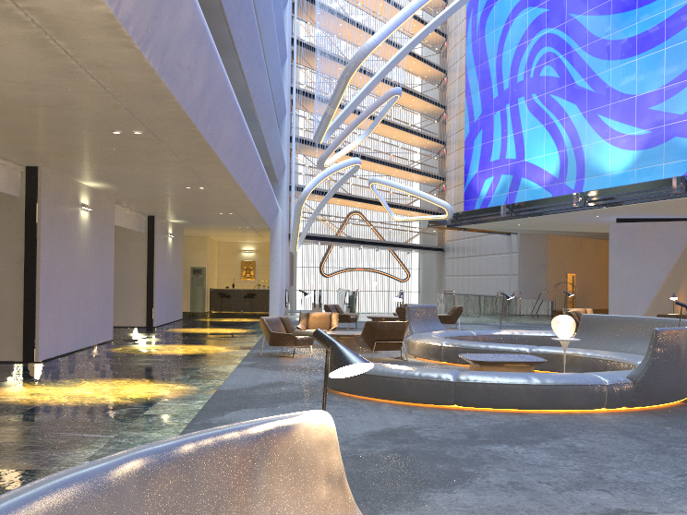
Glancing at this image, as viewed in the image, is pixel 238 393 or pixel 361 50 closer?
pixel 238 393

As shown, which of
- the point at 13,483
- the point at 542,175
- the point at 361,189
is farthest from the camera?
the point at 361,189

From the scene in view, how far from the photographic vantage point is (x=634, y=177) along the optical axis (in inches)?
1134

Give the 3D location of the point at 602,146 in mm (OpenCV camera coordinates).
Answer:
(9548, -4098, 30531)

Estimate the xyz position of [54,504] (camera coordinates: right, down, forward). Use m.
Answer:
(-0.69, 0.59, 1.93)

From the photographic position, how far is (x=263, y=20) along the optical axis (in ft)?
75.7

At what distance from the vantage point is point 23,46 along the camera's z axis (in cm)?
694

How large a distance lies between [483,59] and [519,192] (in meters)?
7.40

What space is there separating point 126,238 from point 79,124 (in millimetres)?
15012

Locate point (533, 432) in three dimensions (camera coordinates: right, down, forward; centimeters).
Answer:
(189, 175, 819)

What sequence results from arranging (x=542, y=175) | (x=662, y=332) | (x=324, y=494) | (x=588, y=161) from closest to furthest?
1. (x=324, y=494)
2. (x=662, y=332)
3. (x=588, y=161)
4. (x=542, y=175)

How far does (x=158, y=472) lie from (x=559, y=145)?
107 ft

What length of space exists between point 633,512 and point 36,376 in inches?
374

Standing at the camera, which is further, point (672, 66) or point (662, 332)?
point (672, 66)

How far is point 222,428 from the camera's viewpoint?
2.72 meters

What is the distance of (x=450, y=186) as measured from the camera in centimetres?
5824

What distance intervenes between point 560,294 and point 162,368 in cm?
3639

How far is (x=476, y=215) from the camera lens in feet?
119

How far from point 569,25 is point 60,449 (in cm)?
3007

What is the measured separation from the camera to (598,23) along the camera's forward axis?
30949 mm

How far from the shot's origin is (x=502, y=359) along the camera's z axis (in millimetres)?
11823

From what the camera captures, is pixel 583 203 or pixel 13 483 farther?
pixel 583 203

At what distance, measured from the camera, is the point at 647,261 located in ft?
104
